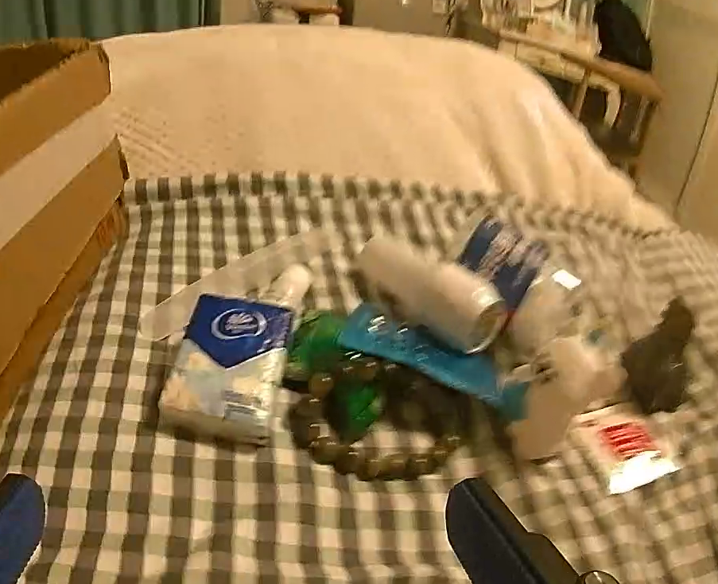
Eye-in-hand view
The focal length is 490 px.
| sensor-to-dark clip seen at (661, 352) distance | 26.8 centimeters. |
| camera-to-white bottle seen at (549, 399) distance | 22.6 centimeters. |
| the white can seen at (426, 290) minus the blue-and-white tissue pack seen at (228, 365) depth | 6.3 centimeters. |
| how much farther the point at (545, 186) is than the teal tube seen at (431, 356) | 21.0 centimeters. |
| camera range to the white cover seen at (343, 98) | 47.1 centimeters. |
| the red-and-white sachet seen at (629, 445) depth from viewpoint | 24.2 centimeters. |
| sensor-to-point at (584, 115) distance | 195.0 centimeters. |
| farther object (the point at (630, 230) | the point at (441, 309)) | The point at (630, 230). |
